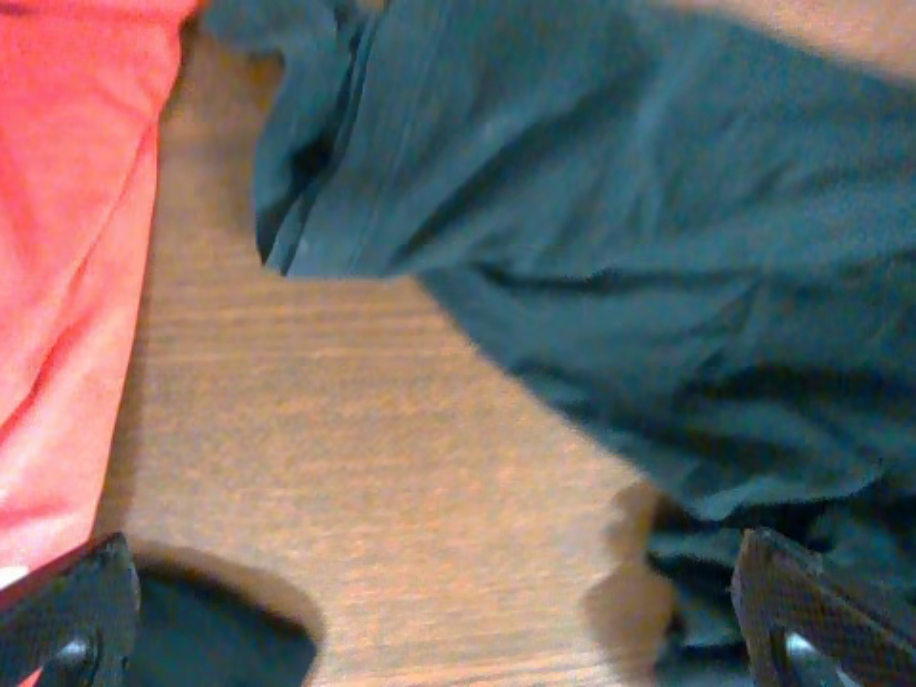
### How far must the end effector move forward until its tips are level with the dark cloth located at <216, 642>? Round it.
11 cm

### What's the planar correction from the current tool axis to the dark cloth located at <216, 642>? Round it.
Left by 10 cm, down by 16 cm

